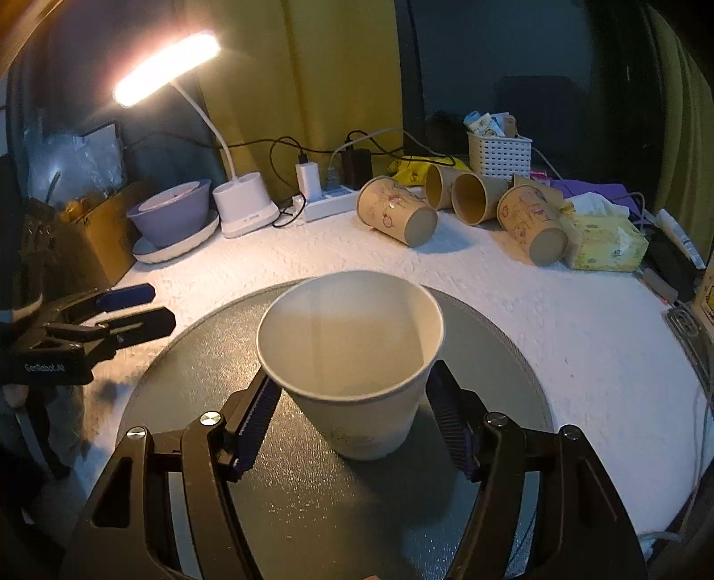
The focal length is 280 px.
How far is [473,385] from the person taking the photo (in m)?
0.159

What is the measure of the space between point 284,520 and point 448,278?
242mm

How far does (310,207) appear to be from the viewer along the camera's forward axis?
403mm

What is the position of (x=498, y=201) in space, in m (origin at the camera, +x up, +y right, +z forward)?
(0.118, 0.188, 0.306)

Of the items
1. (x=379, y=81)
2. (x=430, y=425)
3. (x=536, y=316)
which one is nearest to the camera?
(x=430, y=425)

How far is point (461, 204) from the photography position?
0.360m

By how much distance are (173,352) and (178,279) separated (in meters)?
0.147

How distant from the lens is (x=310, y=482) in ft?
0.400

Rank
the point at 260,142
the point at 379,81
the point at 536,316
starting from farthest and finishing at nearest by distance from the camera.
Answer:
1. the point at 260,142
2. the point at 379,81
3. the point at 536,316

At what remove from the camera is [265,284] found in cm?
28.7

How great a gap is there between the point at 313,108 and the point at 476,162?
0.288 meters

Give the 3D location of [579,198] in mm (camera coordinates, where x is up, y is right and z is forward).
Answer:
(112, 267, 227)

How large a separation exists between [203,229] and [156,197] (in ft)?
0.509

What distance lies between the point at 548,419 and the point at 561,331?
8.9cm

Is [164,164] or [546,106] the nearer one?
[164,164]

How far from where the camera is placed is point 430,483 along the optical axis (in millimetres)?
114

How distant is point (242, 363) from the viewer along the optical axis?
0.197 metres

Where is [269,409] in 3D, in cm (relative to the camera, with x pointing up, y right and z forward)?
(-4.4, -3.2, 9.5)

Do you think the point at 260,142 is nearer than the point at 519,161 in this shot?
No

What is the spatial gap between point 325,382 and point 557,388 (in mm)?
157

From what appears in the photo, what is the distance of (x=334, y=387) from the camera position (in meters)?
0.142

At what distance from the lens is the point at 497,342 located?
0.600 ft

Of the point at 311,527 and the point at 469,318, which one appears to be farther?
the point at 469,318
